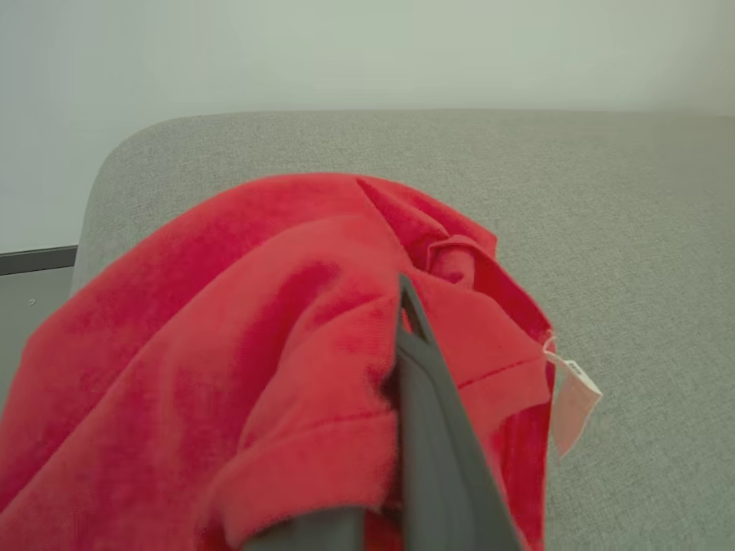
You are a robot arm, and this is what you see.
From where the camera is, is point (566, 282) the more distant one compared to point (635, 213)? Write 1 for yes and 0 for no.
Answer:
0
Give me the depth of point (119, 51). Reply in plain English.
Answer:
The estimated depth of point (119, 51) from the camera is 38.7 cm.
Compare the depth of point (602, 259) and point (638, 419). Which is farther? Reply in plain English.
Answer:
When point (602, 259) and point (638, 419) are compared by camera distance, the farther is point (602, 259).
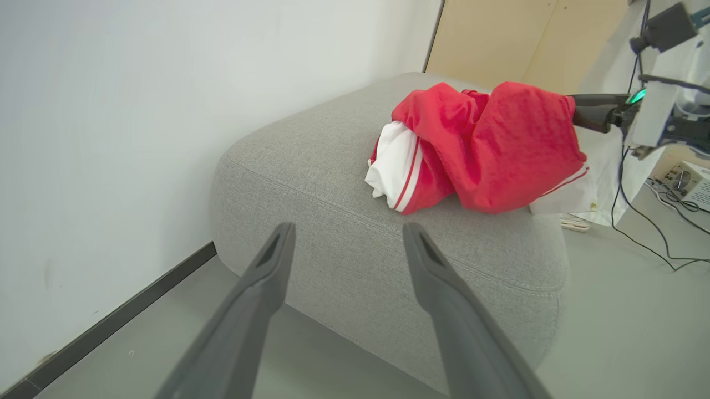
From where the camera is, is point (122, 373) the more distant one compared to point (256, 125)? Write 1 for yes and 0 for no.
Answer:
0
Give me the depth of point (390, 184). Reply in plain English.
Answer:
The estimated depth of point (390, 184) from the camera is 31.9 cm.
Compare the depth of point (552, 208) and point (585, 306). Which is farther? Reply in plain English.
Answer:
When point (552, 208) and point (585, 306) are compared by camera distance, the farther is point (585, 306).
